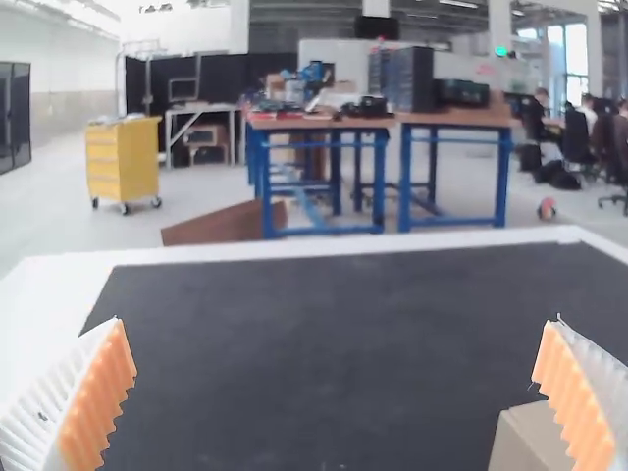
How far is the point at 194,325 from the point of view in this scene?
71.9cm

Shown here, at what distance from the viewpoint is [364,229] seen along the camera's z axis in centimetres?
334.3

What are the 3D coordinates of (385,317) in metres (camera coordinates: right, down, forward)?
(0.065, 0.101, 0.754)

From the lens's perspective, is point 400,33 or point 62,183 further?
point 400,33

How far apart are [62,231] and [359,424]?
462.7cm

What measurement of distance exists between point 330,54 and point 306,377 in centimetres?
823.2

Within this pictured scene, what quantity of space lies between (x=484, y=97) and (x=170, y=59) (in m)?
6.278

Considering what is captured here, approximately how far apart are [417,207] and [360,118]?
1.246 m

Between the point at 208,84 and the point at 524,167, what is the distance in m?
5.030

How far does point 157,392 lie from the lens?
0.541 metres

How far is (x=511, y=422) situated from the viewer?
35.0 cm

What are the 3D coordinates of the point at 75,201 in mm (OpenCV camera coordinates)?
(-3073, -509, 5623)

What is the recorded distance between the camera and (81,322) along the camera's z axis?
71.0cm

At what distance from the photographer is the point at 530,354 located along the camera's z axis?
62.7 centimetres

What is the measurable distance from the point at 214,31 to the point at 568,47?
226.80 inches

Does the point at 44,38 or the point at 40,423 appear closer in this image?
the point at 40,423

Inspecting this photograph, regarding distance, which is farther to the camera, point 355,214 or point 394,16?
point 394,16

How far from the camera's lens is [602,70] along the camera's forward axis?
7.220m

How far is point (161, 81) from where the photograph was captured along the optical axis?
797.4 cm

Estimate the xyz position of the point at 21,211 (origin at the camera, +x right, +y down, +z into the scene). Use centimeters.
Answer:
(-364.0, -38.8, 518.8)

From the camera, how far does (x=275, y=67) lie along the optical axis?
8.267 m

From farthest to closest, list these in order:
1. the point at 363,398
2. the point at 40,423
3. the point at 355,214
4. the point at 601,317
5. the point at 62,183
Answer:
the point at 62,183
the point at 355,214
the point at 601,317
the point at 363,398
the point at 40,423

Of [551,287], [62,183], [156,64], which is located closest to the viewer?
[551,287]
